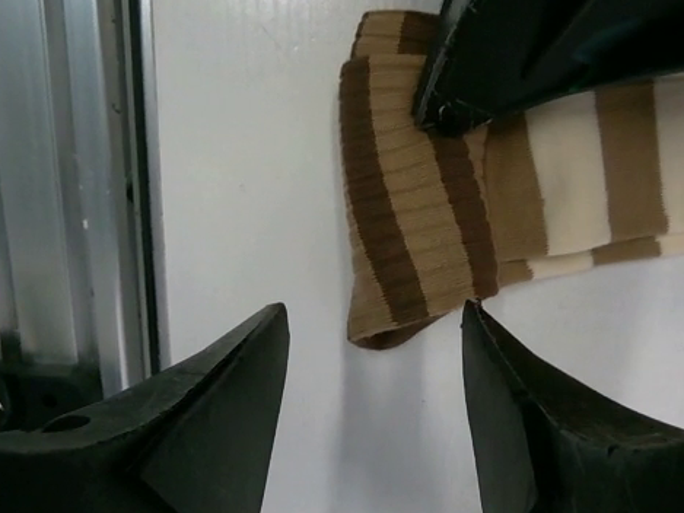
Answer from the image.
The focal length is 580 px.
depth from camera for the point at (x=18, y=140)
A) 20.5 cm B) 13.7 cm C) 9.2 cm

A) 20.5 cm

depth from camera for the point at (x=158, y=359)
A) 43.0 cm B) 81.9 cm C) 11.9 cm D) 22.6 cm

D) 22.6 cm

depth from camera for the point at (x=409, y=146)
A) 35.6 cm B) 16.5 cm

B) 16.5 cm

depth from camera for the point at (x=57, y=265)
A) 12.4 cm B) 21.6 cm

B) 21.6 cm

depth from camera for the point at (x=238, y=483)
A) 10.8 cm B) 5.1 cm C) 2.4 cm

A) 10.8 cm

